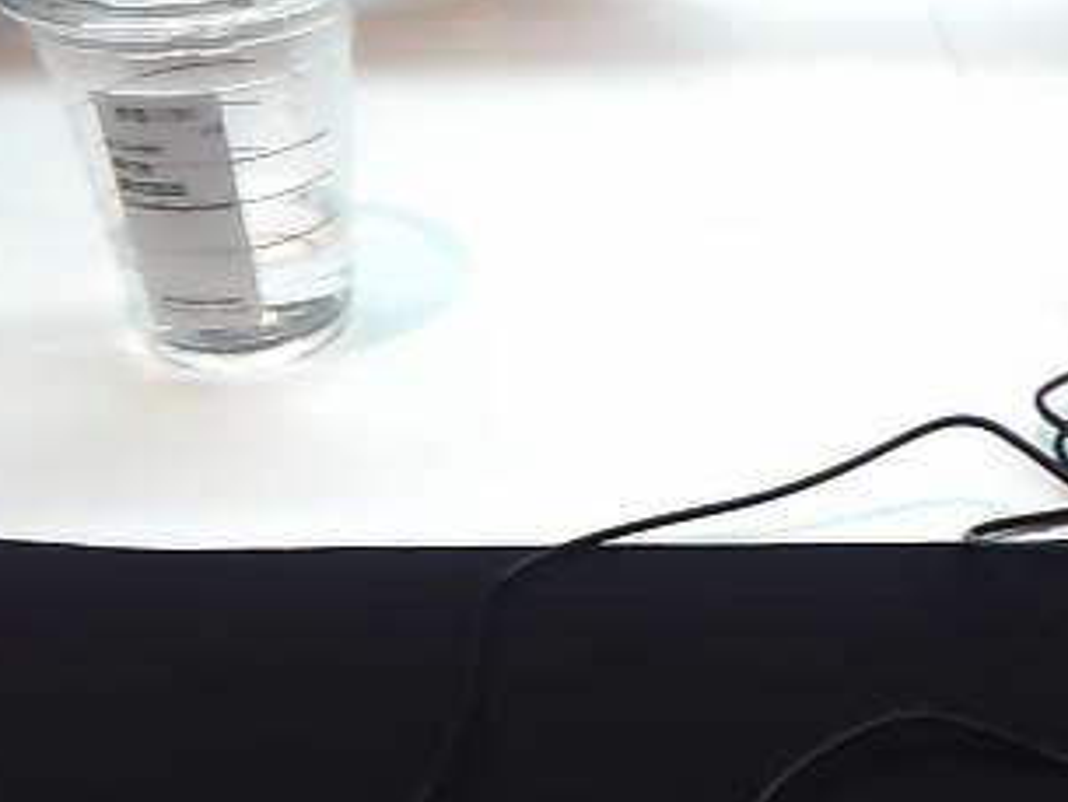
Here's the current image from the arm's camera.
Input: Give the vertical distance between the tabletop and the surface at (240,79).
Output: 87 millimetres.
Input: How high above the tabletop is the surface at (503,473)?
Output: 0 millimetres.
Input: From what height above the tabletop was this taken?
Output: 227 millimetres.
